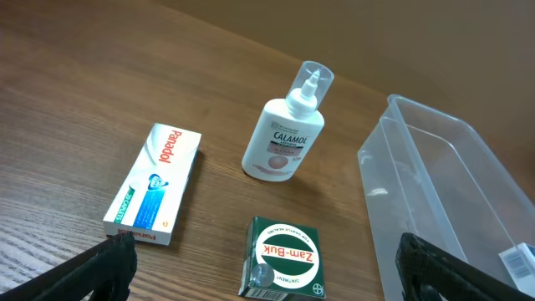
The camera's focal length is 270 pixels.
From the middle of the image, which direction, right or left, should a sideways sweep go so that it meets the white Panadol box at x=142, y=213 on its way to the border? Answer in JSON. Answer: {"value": "left"}
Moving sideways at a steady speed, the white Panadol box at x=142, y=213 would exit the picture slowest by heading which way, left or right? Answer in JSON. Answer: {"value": "right"}
